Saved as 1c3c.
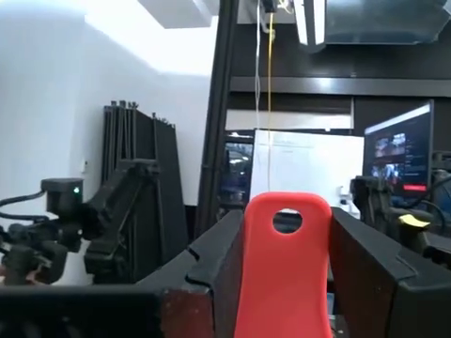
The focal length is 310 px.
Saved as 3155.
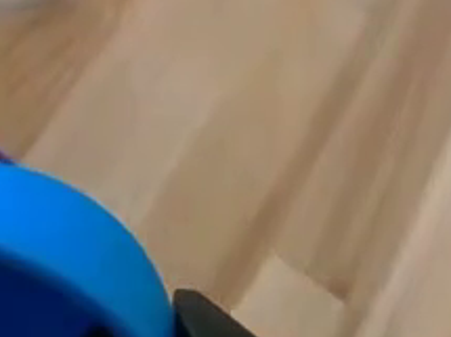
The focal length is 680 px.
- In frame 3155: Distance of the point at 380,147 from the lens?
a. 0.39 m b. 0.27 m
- b.
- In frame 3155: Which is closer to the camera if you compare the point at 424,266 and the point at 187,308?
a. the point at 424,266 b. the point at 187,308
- b.
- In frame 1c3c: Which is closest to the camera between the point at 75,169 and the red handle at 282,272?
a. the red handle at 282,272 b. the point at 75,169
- a.
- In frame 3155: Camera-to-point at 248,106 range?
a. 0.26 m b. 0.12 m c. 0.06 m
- a.
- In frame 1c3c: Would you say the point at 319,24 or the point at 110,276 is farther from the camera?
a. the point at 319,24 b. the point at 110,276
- a.
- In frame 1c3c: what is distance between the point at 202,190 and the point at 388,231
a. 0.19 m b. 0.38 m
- b.
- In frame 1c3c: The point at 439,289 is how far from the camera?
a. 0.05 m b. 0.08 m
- a.
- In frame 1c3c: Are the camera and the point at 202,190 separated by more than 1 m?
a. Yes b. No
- b.
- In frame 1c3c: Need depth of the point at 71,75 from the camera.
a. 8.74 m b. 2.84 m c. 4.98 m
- b.
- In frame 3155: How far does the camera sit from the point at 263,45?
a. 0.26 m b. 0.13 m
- a.
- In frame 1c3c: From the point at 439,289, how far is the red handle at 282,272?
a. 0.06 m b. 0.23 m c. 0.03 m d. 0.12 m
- a.
